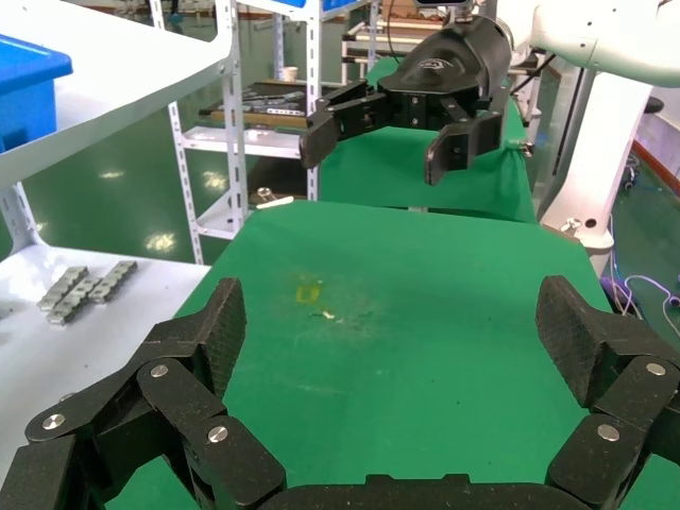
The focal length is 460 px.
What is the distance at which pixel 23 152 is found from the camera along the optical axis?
0.407m

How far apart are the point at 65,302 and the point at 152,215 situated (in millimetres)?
1826

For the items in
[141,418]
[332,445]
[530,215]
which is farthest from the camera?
[530,215]

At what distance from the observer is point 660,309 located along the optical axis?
2044mm

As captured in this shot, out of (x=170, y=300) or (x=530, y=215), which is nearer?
(x=170, y=300)

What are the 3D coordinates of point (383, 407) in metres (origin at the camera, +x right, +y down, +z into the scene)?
(0.048, 0.167, 0.502)

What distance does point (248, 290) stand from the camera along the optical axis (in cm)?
67.1

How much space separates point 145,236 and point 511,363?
214.8cm

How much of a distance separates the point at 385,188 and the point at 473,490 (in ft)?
4.381

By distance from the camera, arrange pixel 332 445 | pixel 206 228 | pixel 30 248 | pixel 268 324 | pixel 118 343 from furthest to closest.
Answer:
pixel 206 228 → pixel 30 248 → pixel 118 343 → pixel 268 324 → pixel 332 445

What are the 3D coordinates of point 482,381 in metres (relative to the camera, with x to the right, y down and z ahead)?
(0.169, 0.150, 0.538)

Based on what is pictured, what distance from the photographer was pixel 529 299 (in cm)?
67.3

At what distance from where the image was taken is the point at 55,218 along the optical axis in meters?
2.464

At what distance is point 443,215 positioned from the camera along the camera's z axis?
2.869 ft

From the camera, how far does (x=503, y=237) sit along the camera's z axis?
81.6cm

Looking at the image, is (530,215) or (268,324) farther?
(530,215)

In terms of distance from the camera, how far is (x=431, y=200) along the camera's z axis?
54.49 inches

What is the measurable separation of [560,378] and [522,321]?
0.346ft

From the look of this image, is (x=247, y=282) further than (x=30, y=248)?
No

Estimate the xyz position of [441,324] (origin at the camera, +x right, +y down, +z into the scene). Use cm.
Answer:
(13.8, 9.4, 62.0)

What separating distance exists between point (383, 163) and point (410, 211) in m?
0.497

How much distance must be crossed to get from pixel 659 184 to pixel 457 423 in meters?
3.521

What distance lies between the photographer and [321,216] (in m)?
0.861
